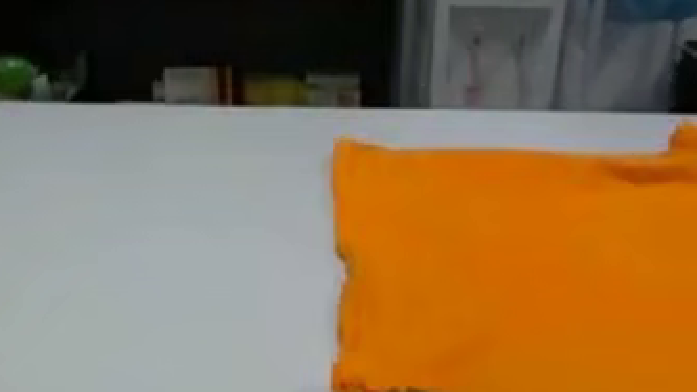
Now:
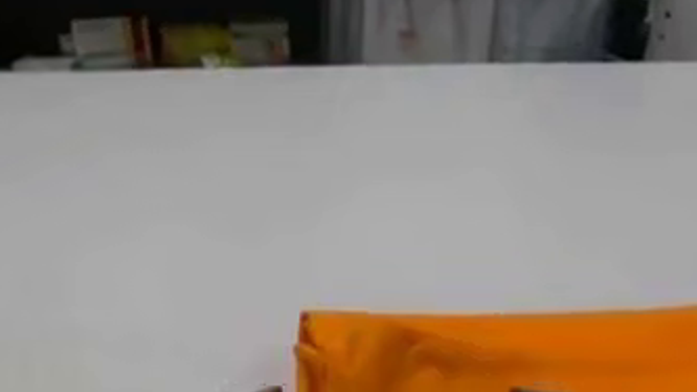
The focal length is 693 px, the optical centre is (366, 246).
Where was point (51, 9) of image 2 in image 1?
[146, 58]
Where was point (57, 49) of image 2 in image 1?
[150, 95]
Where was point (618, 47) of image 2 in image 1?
[681, 108]
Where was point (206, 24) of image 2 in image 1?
[285, 76]
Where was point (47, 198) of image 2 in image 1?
[148, 202]
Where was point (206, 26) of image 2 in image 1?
[285, 78]
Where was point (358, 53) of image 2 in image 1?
[426, 105]
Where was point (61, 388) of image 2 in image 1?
[157, 340]
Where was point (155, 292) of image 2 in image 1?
[234, 276]
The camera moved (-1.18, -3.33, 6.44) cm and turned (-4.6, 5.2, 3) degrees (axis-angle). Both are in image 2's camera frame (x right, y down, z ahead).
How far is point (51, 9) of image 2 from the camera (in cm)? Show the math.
In image 1: (146, 58)
Lens distortion: small
Without the rotation = (146, 58) rotated by (4.6, -5.2, -3) degrees = (56, 3)
Parallax in y = 3 - 9 = -6 px, too small to triangulate
Depth by eye ≈ 168.7 cm
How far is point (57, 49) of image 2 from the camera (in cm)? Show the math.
In image 1: (150, 95)
Lens distortion: small
Without the rotation = (150, 95) rotated by (4.6, -5.2, -3) degrees = (64, 43)
Parallax in x = 64 - 57 = 7 px, too small to triangulate
Depth by eye ≈ 173.5 cm
